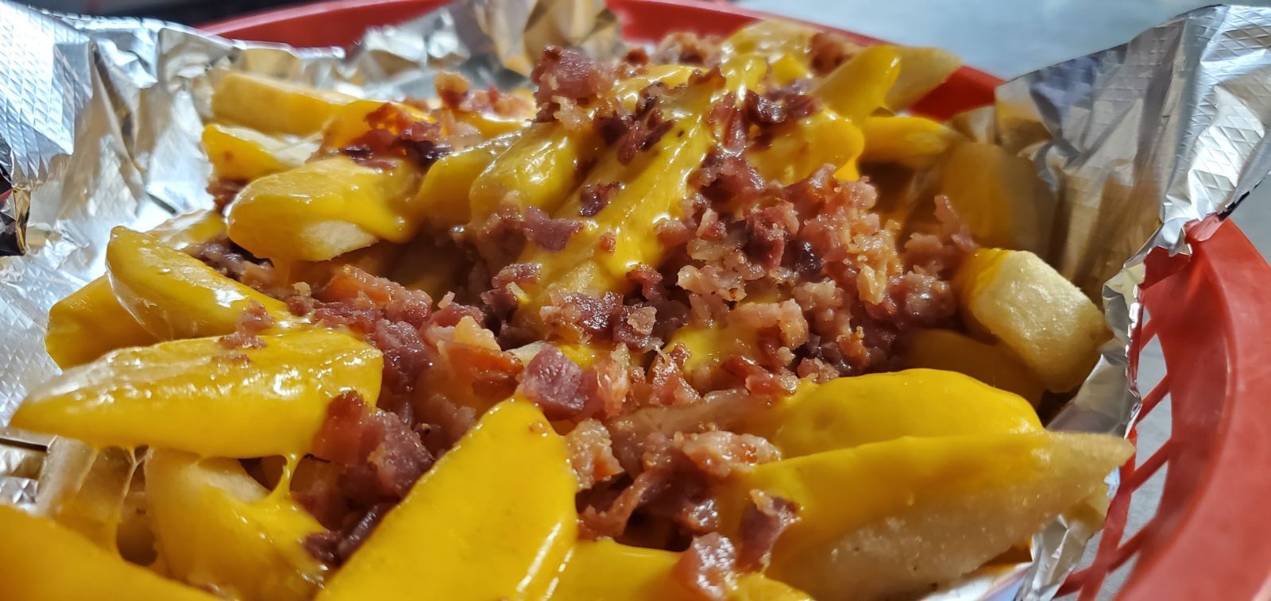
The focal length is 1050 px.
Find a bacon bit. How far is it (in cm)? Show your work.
Position in the image: (370, 451)
Opposite edges: (327, 410), (410, 487)
Apparent span = sqrt((410 - 327)^2 + (487 - 410)^2) = 113 px
Physical span: about 1.7 cm
Distance from the camera = focal length * physical span / apparent span = 1050 * 1.7 / 113 = 15.8 cm
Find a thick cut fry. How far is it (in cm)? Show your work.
Position in the image: (206, 395)
Opposite edges: (13, 416), (379, 378)
Apparent span = sqrt((379 - 13)^2 + (416 - 378)^2) = 368 px
Physical span: about 5.2 cm
Distance from the camera = focal length * physical span / apparent span = 1050 * 5.2 / 368 = 14.8 cm
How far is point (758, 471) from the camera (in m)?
0.156
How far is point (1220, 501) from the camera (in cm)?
16.0
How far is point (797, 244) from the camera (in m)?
0.194
